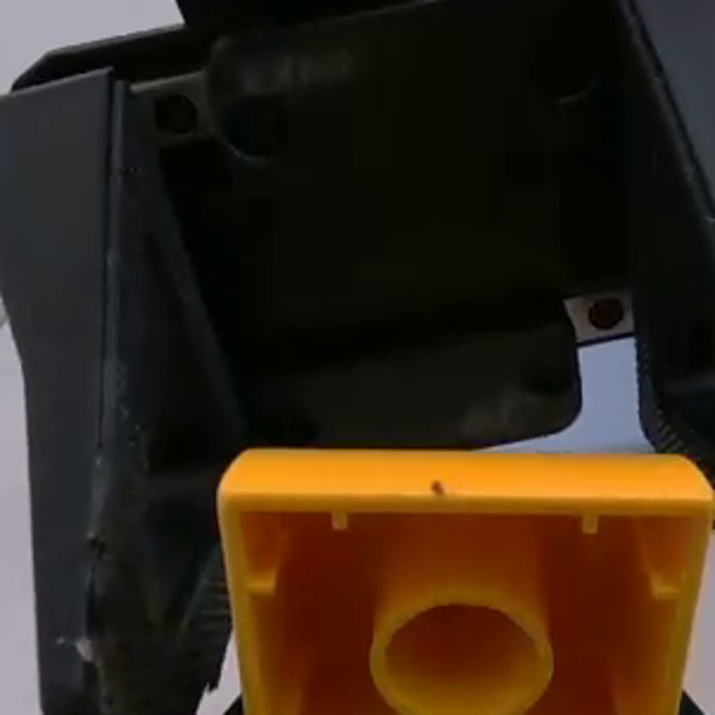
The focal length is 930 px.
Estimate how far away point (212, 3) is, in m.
0.123
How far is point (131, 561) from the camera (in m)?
0.077
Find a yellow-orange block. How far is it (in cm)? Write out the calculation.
Location: (464, 621)
Endpoints: (245, 699), (678, 699)
Span in the image = 678 - 245 = 433 px
True span: about 3.2 cm
Distance = focal length * true span / span in the image = 930 * 3.2 / 433 = 6.9 cm
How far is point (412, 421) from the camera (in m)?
0.141
